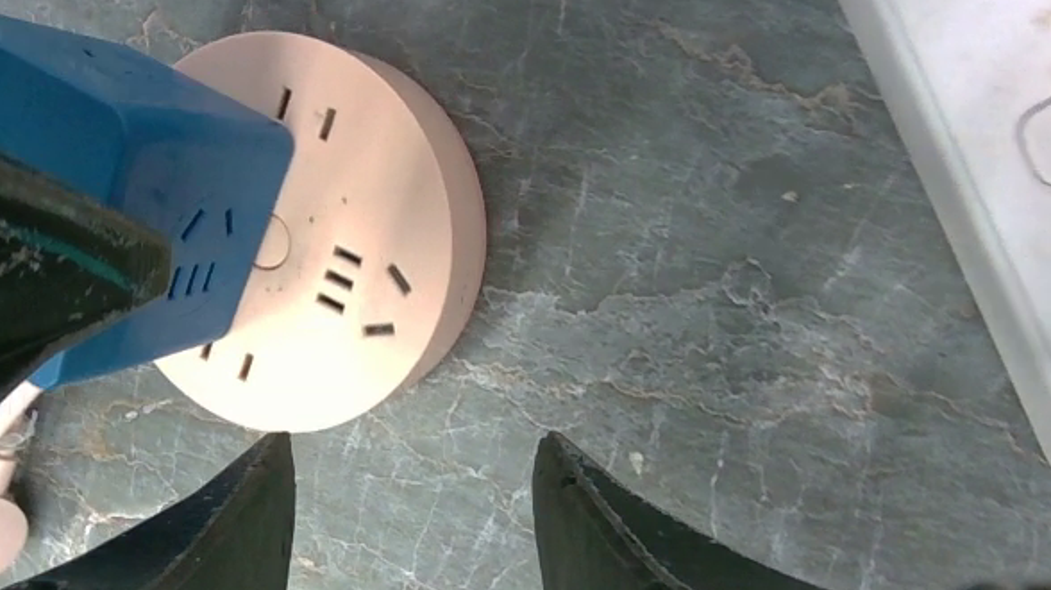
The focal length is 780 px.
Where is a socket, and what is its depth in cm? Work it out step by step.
Position in the image: (360, 295)
Edge pixels: (312, 430), (338, 48)
Apparent span = √((338 − 312)² + (430 − 48)²) = 383 px
Actual span ≈ 9.3 cm
Depth = focal length × actual span ÷ apparent span = 780 × 9.3 ÷ 383 = 18.9 cm
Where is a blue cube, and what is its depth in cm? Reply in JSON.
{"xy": [54, 93], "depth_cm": 13.7}
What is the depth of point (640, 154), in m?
0.187
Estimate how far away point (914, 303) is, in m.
0.173
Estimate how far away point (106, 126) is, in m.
0.135
